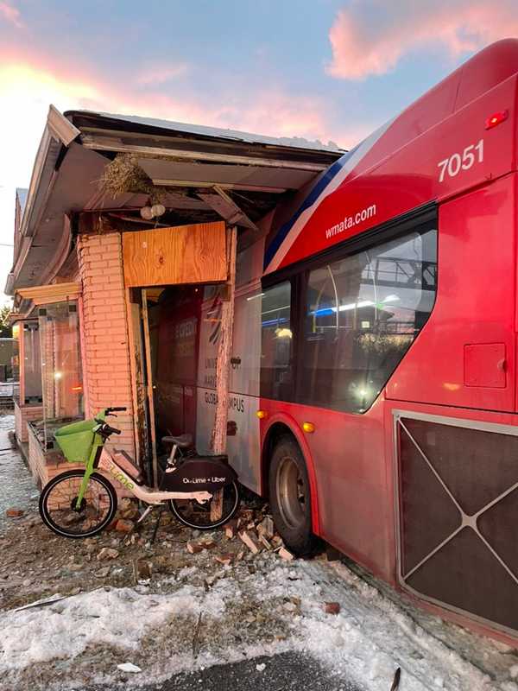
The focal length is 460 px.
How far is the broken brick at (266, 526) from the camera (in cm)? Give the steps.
Endpoints: (268, 516), (268, 539)
True size ≈ 22.0 cm
Size in pixels = 539 − 516 = 23 px
Depth = focal length × true size ÷ size in pixels = 460 × 22.0 ÷ 23 = 440.0 cm
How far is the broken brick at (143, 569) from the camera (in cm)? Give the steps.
Endpoints: (142, 559), (142, 583)
True size ≈ 19.3 cm
Size in pixels = 583 − 559 = 24 px
Depth = focal length × true size ÷ size in pixels = 460 × 19.3 ÷ 24 = 369.9 cm
